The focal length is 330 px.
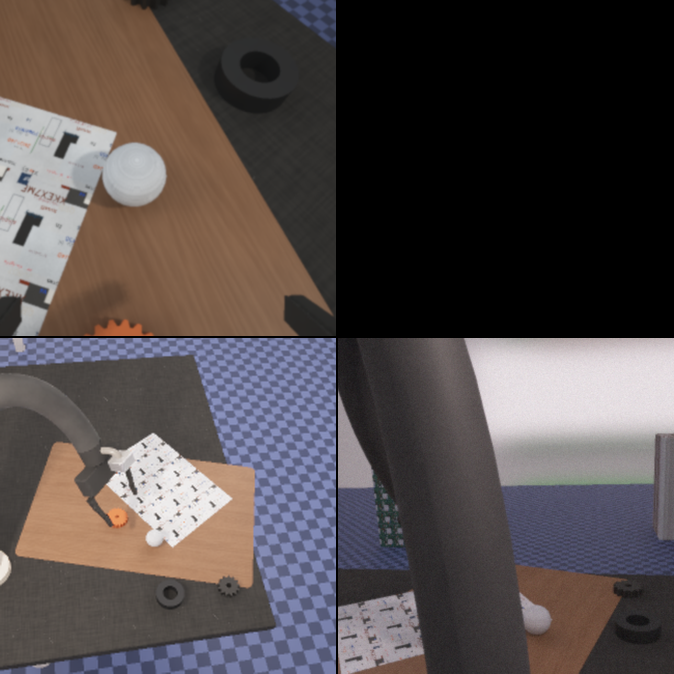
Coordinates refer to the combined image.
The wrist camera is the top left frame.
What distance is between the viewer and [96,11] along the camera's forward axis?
0.964ft

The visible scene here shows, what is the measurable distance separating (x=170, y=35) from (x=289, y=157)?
0.144 meters

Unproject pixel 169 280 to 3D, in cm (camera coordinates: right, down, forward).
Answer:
(0.0, 6.9, 20.3)

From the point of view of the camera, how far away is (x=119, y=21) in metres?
0.293

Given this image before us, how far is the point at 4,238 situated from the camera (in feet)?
0.640

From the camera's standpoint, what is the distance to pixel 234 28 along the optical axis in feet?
1.026

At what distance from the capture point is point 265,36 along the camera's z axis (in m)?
0.314

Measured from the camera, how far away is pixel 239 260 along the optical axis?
8.51 inches

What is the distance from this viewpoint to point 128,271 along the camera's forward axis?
0.657 ft

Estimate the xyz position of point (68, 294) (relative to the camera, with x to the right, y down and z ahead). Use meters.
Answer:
(-0.059, 0.074, 0.188)

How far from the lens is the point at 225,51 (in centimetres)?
27.1

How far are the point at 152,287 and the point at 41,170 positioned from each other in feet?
0.347

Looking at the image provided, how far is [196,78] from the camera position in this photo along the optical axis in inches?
10.97

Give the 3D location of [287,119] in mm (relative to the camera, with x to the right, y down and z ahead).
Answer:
(93, -38, 275)
